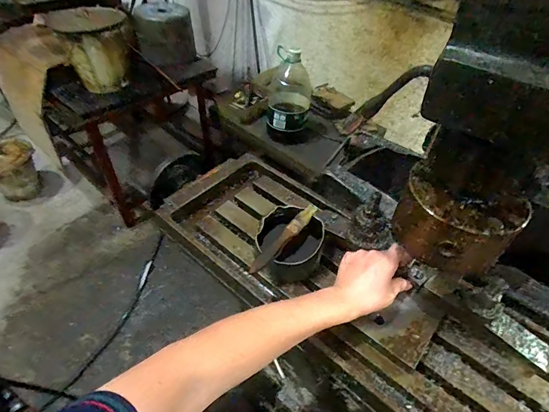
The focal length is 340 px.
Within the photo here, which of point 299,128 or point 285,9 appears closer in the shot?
point 299,128

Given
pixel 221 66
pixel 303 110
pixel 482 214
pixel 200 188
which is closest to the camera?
pixel 482 214

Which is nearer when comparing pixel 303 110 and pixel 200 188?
pixel 200 188

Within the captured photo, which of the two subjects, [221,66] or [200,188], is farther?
[221,66]

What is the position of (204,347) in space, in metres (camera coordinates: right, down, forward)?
(-0.066, 0.134, 0.326)

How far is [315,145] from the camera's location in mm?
1604

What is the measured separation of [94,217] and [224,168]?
131.8 cm

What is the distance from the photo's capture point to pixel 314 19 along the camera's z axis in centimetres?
195.4

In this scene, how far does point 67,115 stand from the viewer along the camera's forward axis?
1640 mm

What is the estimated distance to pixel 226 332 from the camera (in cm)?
34.5

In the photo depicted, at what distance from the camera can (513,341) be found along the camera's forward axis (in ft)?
1.421

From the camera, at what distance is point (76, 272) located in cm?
159.5

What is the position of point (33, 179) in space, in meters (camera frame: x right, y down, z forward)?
(-1.314, -0.144, 1.870)

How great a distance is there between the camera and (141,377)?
0.277 metres

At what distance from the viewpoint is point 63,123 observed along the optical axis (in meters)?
1.734

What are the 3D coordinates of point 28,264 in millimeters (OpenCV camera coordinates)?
(-1098, 262, 1532)

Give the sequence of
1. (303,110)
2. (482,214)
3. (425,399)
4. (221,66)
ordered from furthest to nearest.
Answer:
(221,66)
(303,110)
(425,399)
(482,214)

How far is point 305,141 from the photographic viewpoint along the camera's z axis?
1.586 metres

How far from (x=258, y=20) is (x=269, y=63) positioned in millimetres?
254

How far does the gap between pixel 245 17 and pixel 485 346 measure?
209.3cm

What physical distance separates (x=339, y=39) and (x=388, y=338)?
175.9cm

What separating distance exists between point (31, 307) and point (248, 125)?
1.267m

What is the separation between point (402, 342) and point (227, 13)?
209.6cm
